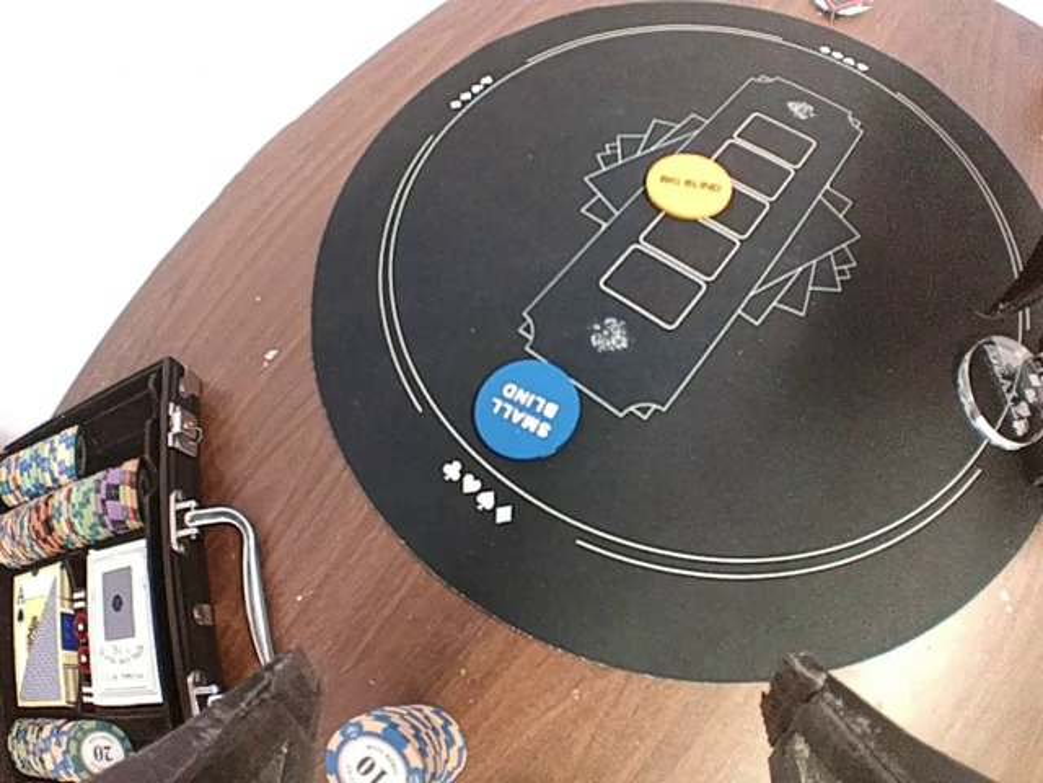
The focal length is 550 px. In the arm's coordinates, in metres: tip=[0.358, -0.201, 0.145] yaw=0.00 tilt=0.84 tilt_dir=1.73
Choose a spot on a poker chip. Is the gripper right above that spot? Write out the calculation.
Poker chip: pixel (411, 743)
Where the gripper would land: (599, 658)
Offset right in the image ≈ -0.063 m
Offset up in the image ≈ -0.031 m
Image right, in the arm's axes = (cos(yaw), sin(yaw)) = (cos(0.00), sin(0.00)) = (1.000, 0.000)
Image up, in the arm's axes = (-sin(yaw), cos(yaw)) = (0.000, 1.000)
Move = offset right × image right + offset up × image up = -0.063 × (1.000, 0.000) + (-0.031) × (0.000, 1.000) = (-0.063, -0.031) m
Target = tip + move = (0.358, -0.201) + (-0.063, -0.031) = (0.295, -0.232) m
Length of the move = √((-0.063)² + (-0.031)²) = 0.070 m
Lined up (within 0.02 m)? 0.070 ≥ 0.02, so no
